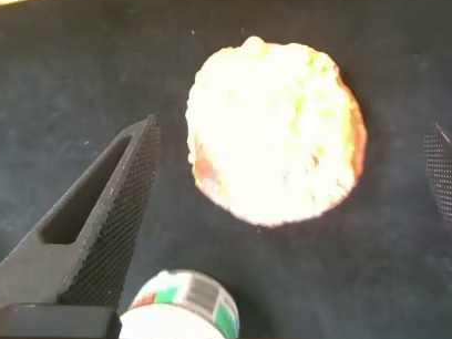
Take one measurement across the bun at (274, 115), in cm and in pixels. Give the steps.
Physical span: about 6.9 cm
Edges: (269, 43), (283, 223)
Apparent span = sqrt((283 - 269)^2 + (223 - 43)^2) = 181 px
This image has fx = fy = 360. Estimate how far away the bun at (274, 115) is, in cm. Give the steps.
Distance = focal length * physical span / apparent span = 360 * 6.9 / 181 = 13.7 cm
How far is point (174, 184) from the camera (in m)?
0.185
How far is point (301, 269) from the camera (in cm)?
19.3
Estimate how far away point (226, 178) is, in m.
0.134
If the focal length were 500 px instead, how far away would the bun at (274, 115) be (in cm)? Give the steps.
Distance = focal length * physical span / apparent span = 500 * 6.9 / 181 = 19.1 cm
